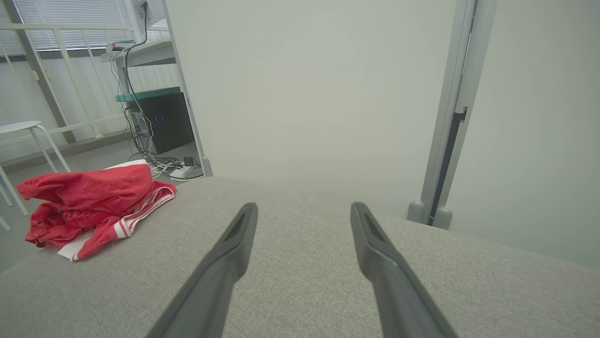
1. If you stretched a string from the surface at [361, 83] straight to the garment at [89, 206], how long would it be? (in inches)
approximately 25.2in
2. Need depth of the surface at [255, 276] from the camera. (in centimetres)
approximately 28.2cm
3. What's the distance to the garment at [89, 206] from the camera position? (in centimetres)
approximately 36.5cm
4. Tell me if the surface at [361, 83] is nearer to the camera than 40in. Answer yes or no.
yes
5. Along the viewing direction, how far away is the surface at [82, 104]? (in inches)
approximately 93.3in
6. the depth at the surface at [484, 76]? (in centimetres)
approximately 46.8cm
